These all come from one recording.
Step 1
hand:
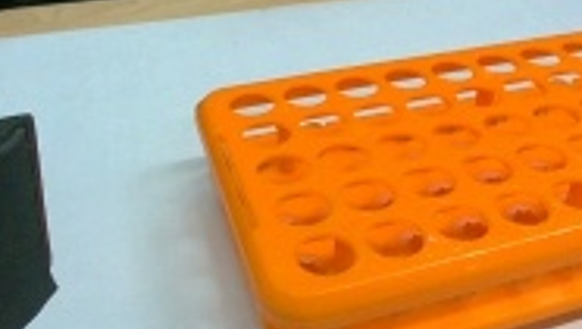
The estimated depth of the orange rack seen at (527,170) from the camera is 23.6 cm.
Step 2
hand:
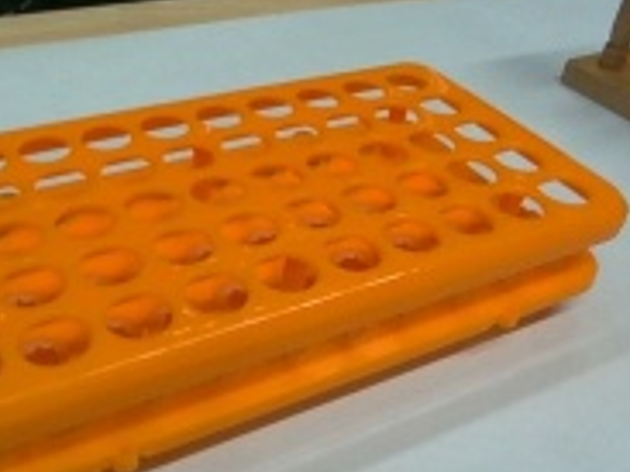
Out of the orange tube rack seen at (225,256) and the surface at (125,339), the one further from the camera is the orange tube rack seen at (225,256).
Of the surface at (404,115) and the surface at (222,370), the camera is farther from the surface at (404,115).
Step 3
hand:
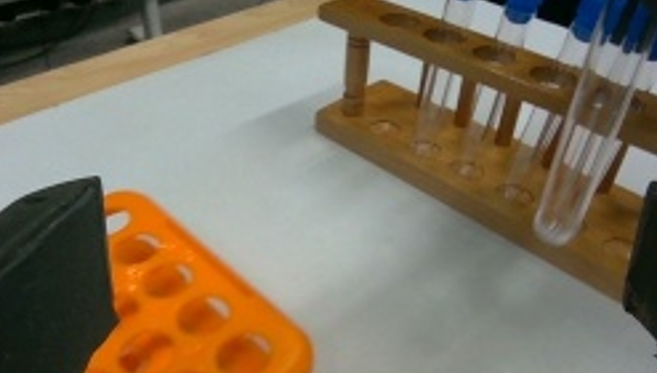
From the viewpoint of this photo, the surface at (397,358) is 24.5 cm away.
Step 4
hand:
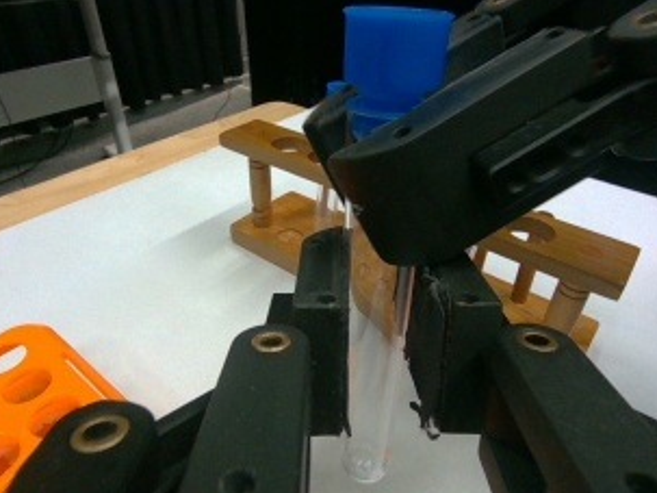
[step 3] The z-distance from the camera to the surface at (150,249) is 22.9 cm.
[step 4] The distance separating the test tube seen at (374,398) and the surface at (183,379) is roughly 18.5 cm.
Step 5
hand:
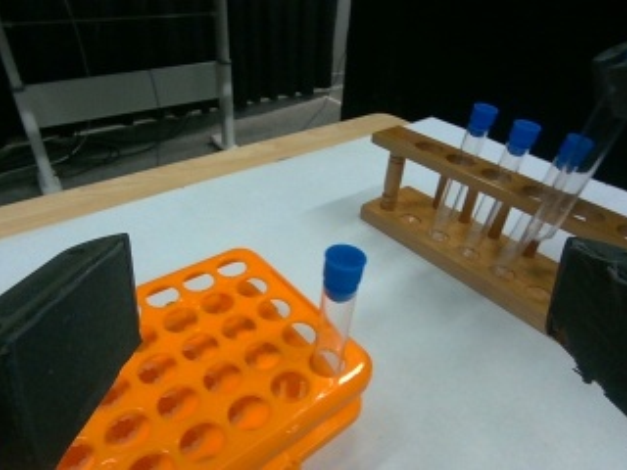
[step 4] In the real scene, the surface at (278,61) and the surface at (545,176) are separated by 150.7 cm, point to point.
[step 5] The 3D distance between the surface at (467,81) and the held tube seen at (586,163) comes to 107.1 cm.
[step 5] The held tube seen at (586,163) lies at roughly 23.2 cm from the camera.
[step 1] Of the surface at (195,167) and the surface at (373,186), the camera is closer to the surface at (373,186).
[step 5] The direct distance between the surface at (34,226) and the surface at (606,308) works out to 45.1 cm.
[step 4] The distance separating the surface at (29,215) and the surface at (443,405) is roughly 44.2 cm.
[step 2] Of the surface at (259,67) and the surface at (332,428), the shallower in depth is the surface at (332,428).
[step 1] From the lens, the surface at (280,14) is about 45.8 cm away.
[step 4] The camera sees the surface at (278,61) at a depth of 145.0 cm.
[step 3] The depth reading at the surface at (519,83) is 26.3 cm.
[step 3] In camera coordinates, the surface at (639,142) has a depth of 23.6 cm.
